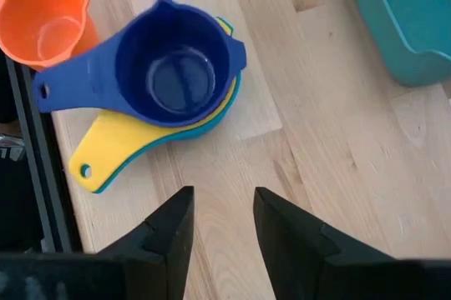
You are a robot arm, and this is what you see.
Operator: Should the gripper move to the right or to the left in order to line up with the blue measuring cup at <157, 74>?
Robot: left
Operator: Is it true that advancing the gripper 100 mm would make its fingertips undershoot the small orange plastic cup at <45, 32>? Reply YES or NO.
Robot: YES
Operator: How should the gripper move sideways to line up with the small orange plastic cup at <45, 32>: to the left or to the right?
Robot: left
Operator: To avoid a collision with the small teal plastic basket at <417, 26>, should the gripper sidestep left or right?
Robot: left
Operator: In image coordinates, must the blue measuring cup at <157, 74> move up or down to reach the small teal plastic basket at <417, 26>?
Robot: up
